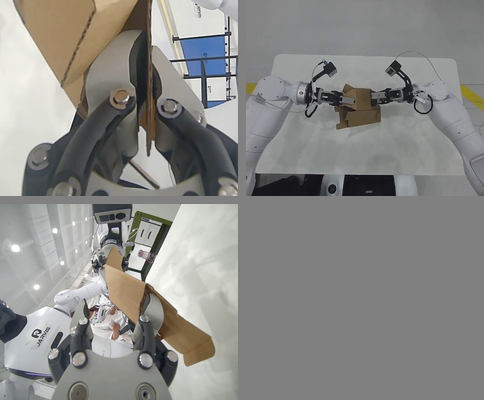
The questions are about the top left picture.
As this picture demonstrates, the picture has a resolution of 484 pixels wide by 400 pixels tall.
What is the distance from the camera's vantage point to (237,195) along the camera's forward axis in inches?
2.39

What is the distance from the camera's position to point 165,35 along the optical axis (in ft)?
11.68

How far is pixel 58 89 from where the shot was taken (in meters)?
0.42

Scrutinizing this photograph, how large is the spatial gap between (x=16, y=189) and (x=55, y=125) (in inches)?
4.35

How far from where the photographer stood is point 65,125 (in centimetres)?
44.1

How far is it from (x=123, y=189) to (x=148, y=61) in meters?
0.06

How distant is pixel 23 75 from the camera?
0.34 metres

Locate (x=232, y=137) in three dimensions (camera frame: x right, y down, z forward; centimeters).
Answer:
(20.9, 7.4, 40.0)

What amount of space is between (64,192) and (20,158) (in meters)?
0.31

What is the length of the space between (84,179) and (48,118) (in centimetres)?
34.6

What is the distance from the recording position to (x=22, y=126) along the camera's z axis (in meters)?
0.34

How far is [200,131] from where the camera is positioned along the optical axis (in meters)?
0.08

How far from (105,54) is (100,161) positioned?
49 millimetres

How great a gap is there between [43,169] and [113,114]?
29 mm

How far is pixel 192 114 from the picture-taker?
8.8 cm

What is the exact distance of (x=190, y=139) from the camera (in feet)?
0.25

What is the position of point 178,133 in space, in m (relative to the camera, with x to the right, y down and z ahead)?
(0.022, 0.013, 0.081)

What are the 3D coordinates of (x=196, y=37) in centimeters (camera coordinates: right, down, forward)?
(135.7, -103.4, 358.7)
